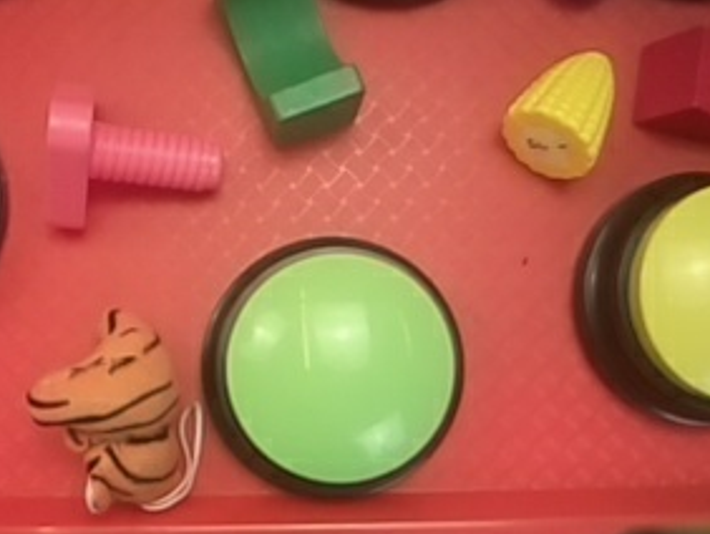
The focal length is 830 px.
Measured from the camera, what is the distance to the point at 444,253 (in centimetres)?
29.5

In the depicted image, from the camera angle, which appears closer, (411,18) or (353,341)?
(353,341)

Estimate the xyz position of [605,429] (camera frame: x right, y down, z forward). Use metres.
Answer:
(0.088, 0.056, 0.293)

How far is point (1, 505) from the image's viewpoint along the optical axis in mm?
263

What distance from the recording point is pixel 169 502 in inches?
10.42

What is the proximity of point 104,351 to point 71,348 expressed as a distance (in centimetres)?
3.8

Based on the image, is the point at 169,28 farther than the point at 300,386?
Yes

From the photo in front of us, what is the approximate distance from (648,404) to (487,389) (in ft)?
0.179

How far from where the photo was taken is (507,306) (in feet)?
0.967

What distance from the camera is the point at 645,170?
0.308m

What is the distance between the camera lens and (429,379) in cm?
25.6

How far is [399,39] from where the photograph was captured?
305 mm

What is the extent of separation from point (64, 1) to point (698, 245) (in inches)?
9.06

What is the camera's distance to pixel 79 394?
0.772ft

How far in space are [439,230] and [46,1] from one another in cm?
16.1

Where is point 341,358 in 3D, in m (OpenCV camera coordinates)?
(-0.004, 0.027, 0.252)

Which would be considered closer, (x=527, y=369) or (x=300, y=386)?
(x=300, y=386)

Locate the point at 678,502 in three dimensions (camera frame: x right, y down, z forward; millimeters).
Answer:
(113, 81, 289)

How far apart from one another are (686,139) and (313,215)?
136mm

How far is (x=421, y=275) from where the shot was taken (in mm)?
275

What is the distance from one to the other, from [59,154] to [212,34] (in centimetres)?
7.5
